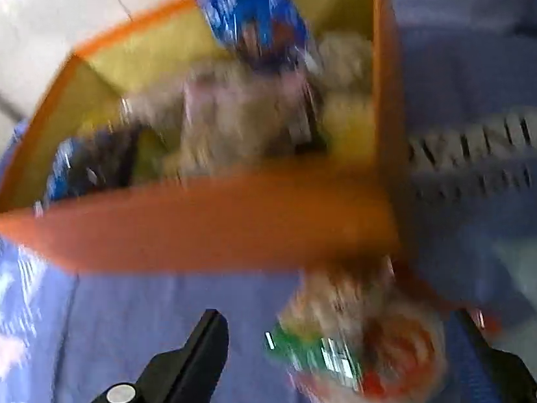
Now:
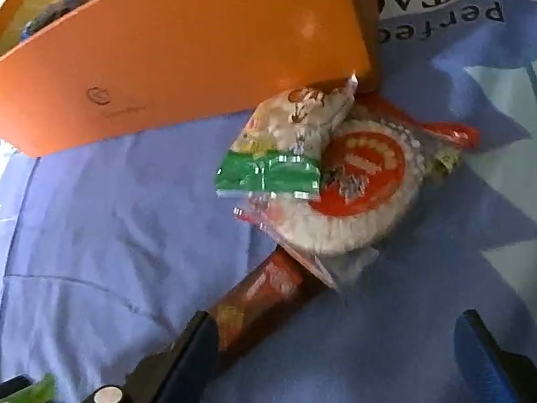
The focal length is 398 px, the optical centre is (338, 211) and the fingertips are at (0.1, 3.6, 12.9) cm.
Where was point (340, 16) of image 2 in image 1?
[379, 224]
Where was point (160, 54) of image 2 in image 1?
[205, 236]
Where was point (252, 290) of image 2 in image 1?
out of view
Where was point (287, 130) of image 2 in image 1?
[331, 319]
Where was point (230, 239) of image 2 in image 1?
[279, 398]
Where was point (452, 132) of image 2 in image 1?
[476, 314]
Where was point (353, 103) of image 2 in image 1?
[389, 293]
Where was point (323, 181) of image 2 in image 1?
[365, 369]
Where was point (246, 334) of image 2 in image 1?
out of view
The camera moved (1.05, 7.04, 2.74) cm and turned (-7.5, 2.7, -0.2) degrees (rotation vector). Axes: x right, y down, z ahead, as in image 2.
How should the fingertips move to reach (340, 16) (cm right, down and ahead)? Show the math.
Match in image 1: (379, 224)
Lens distortion: too large to triangulate
Depth by eye ~ 16.7 cm
Right of the camera ~ 0.1 cm
Down from the camera ~ -9.0 cm
From the fingertips = (right, down, depth) - fingertips = (0.1, -9.0, 16.7) - (0.1, 3.6, 12.9) = (0.0, -12.6, 3.8) cm
Would the fingertips close on that exact spot? no
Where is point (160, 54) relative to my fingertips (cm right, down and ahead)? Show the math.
Match in image 1: (205, 236)
Lens distortion: too large to triangulate
Depth by eye ~ 18.7 cm
Right of the camera ~ -9.6 cm
Down from the camera ~ -8.4 cm
From the fingertips = (right, down, depth) - fingertips = (-9.6, -8.4, 18.7) - (0.1, 3.6, 12.9) = (-9.7, -12.0, 5.8) cm
Would the fingertips close on that exact spot? no
